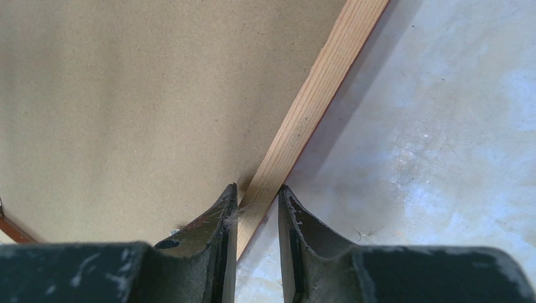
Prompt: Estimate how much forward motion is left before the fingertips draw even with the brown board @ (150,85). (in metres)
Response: 0.050 m.

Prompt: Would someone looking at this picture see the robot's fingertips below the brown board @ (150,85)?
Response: Yes.

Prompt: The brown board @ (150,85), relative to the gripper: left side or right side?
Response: Left.

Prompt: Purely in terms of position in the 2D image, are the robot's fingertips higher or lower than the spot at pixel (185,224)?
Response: Higher.

